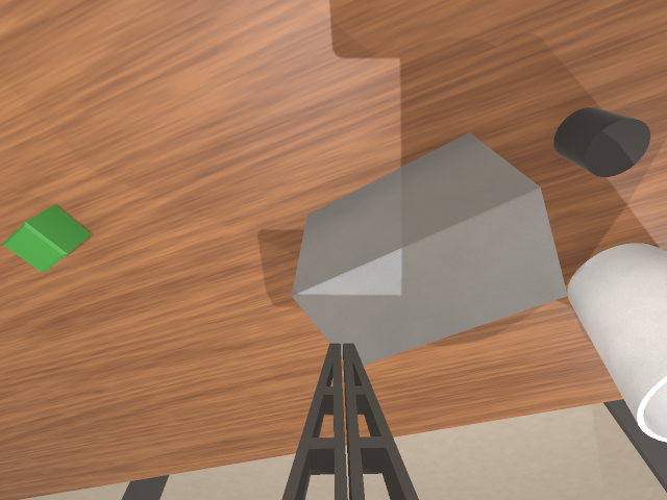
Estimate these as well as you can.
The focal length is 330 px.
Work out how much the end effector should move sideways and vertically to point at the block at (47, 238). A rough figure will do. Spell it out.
Left: one hundred seventy-three millimetres; up: one millimetre
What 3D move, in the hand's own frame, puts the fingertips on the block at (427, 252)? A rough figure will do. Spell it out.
Right: thirty-five millimetres; up: twenty-eight millimetres; forward: twenty-four millimetres
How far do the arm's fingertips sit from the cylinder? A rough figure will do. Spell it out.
One hundred fifty-six millimetres
